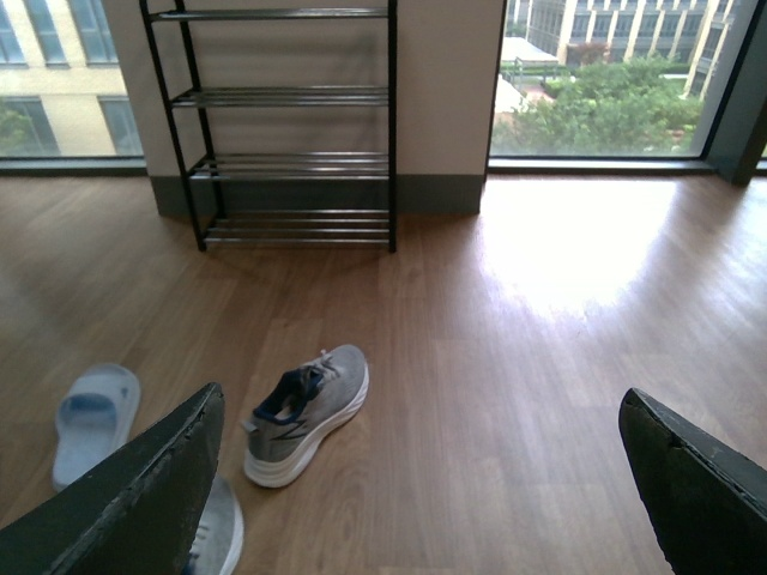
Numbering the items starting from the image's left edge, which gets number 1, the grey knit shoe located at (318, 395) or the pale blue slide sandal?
the pale blue slide sandal
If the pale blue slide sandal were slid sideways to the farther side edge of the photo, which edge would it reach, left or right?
right
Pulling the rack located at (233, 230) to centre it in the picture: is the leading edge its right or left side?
right
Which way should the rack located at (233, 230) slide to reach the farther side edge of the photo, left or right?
right
